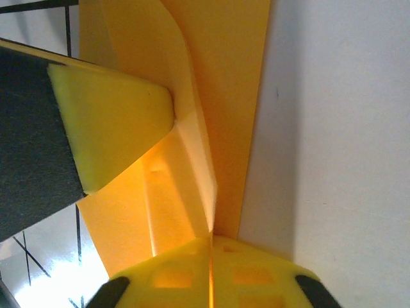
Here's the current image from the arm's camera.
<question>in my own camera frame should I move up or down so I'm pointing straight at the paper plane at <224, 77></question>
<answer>Camera frame says up.</answer>
